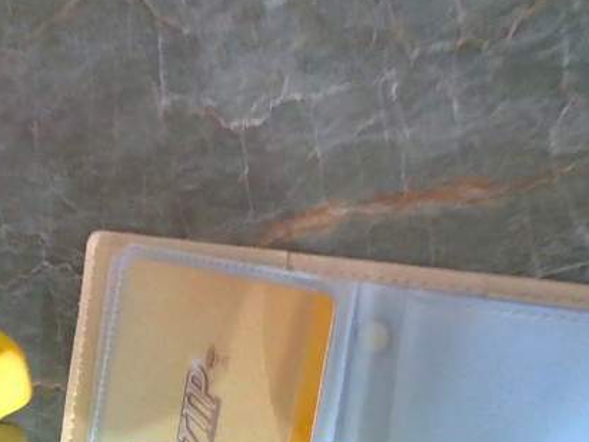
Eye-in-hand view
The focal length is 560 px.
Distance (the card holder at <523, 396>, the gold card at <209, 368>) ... 69 millimeters
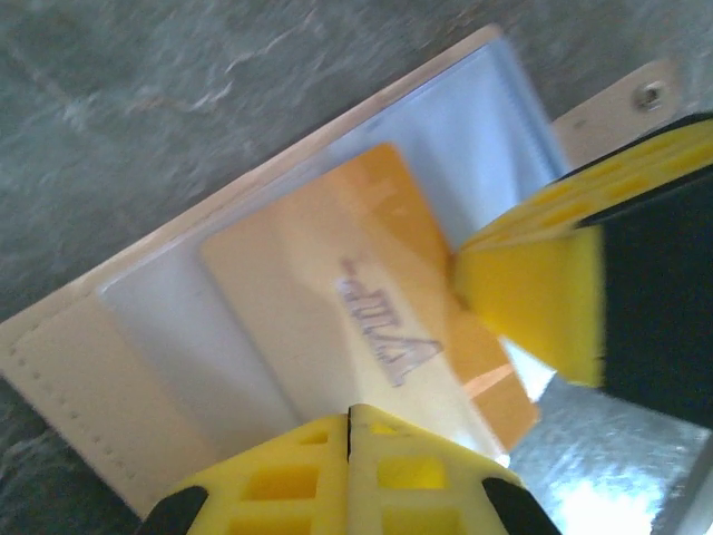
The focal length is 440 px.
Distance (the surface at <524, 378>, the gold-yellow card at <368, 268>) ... 67 millimeters
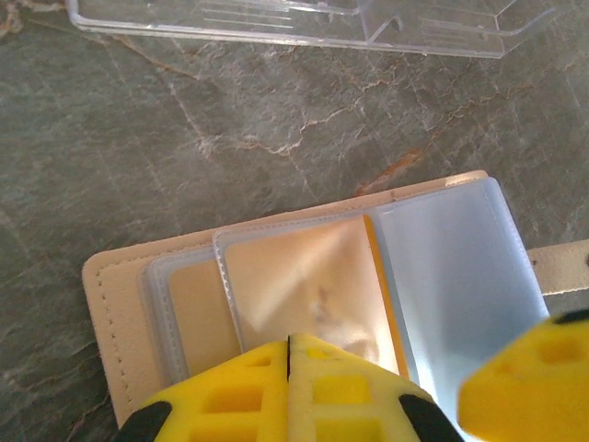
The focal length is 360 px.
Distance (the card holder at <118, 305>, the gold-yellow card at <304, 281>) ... 49 millimeters
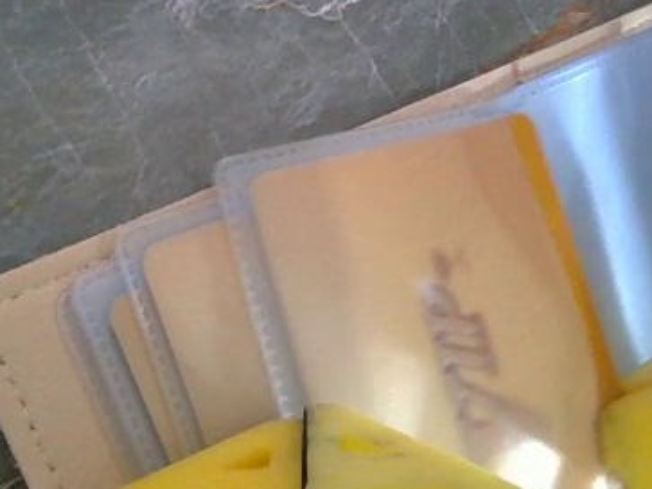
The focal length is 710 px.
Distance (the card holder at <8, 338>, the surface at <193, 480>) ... 34 millimeters
